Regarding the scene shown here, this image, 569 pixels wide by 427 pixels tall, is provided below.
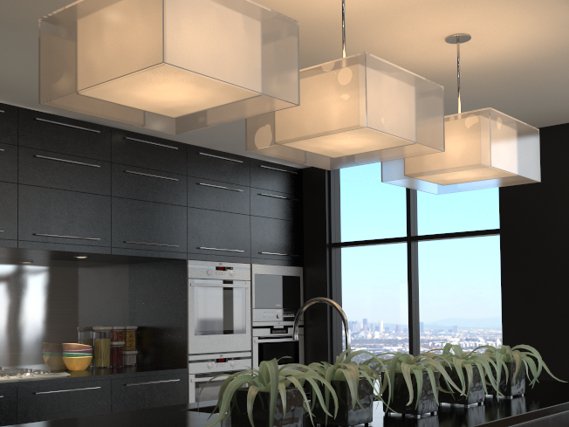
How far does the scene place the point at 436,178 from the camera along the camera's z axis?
379 cm

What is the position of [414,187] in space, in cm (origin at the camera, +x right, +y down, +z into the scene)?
(65, -13, 392)

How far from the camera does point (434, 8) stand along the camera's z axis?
11.3ft

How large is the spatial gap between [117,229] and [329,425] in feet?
10.5

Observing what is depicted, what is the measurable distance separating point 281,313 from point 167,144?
1.81 metres

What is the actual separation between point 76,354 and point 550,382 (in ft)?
10.7

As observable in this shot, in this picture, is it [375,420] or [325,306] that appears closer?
[375,420]

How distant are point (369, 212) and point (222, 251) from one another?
1364 millimetres

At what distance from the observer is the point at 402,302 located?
6.31 meters

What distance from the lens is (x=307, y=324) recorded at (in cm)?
678

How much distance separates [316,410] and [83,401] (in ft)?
9.63

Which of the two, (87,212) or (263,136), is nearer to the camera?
(263,136)

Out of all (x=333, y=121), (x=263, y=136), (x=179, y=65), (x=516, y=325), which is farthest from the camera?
(x=516, y=325)

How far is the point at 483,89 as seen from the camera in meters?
4.68

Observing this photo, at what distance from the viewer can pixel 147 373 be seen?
5.35 m

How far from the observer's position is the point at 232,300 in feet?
20.0

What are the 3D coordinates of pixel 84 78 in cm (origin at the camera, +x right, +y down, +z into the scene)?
(-55, -37, 212)

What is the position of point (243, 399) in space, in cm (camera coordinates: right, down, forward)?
(-11, 51, 207)

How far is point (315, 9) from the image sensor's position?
3.42 m

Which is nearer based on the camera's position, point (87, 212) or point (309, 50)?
point (309, 50)

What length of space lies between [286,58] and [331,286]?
456cm

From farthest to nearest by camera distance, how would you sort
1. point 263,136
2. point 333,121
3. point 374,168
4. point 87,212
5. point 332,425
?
1. point 374,168
2. point 87,212
3. point 263,136
4. point 333,121
5. point 332,425

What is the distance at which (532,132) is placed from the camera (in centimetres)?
373
